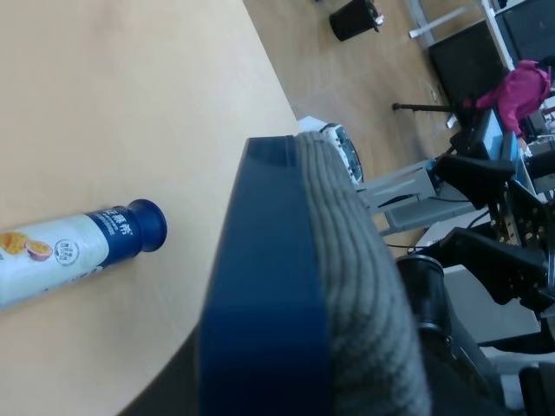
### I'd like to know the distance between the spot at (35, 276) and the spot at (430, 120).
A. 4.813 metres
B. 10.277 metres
A

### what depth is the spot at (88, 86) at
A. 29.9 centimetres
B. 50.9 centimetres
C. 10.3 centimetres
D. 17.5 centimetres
B

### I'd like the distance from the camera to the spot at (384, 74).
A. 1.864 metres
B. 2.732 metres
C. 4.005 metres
C

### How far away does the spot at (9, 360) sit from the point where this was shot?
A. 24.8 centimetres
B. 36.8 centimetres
B

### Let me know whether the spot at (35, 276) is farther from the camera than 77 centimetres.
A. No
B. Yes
A

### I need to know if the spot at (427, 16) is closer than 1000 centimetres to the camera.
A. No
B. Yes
B

